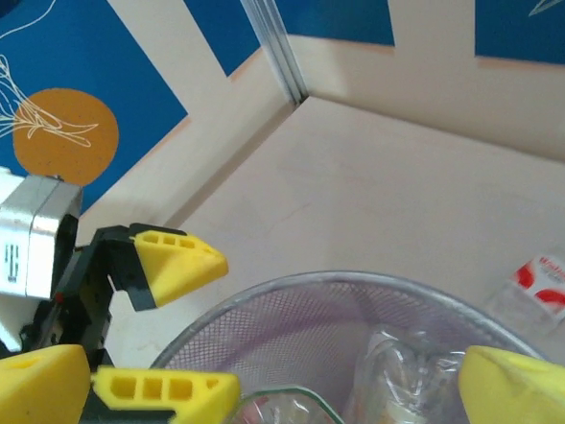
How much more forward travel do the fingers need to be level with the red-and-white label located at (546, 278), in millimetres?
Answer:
243 mm in the pointing direction.
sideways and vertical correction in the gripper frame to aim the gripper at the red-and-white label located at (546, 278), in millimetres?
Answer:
Shift 272 mm to the right and 137 mm down.
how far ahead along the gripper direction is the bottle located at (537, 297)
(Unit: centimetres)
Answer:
I'd say 23.1 cm.
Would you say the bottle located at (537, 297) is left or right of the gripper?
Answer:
It's right for the bottle located at (537, 297).
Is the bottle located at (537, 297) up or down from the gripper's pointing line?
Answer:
For pointing at the bottle located at (537, 297), the required vertical shift in the tool frame is down.
